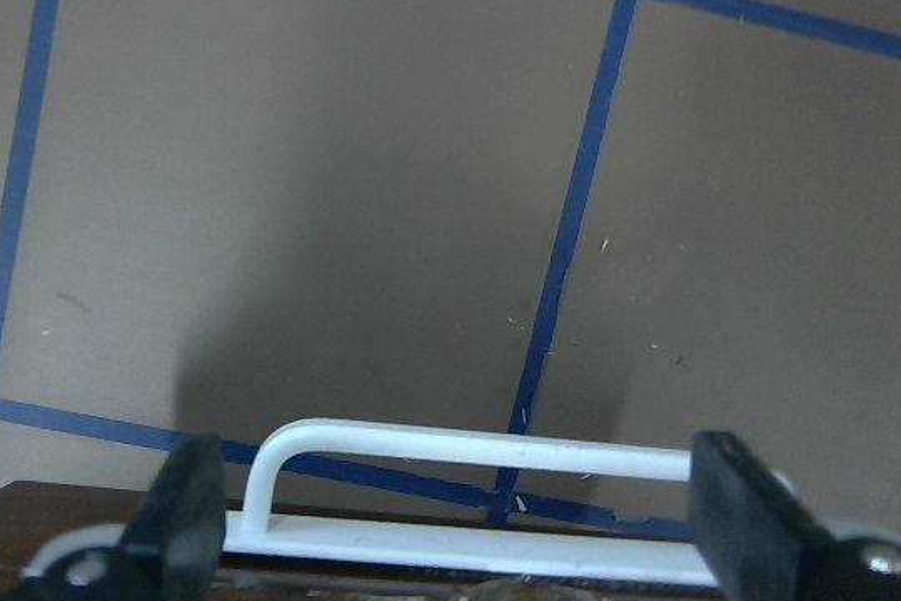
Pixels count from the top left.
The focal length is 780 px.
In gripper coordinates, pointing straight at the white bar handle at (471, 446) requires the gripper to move down.
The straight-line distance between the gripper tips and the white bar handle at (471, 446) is 6.7 centimeters.
